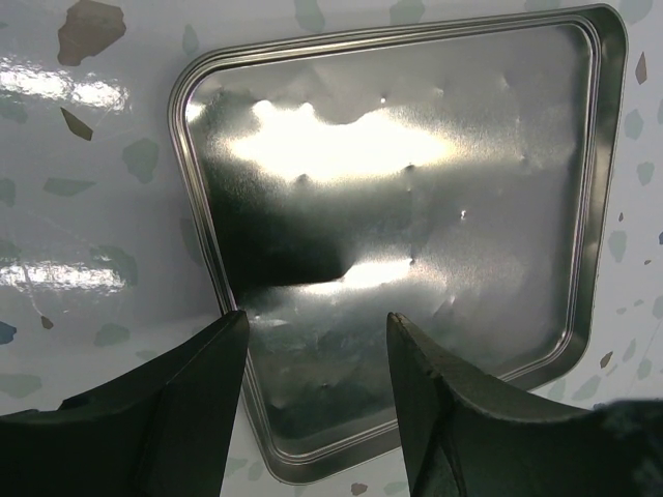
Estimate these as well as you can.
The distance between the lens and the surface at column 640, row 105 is 194 millimetres.
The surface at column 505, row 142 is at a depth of 174 millimetres.
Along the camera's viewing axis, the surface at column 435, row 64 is 152 millimetres out.
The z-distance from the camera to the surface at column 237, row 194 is 143 millimetres.
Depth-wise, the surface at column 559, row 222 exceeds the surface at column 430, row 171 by 34 millimetres.
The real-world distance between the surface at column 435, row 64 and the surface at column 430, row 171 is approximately 40 millimetres.
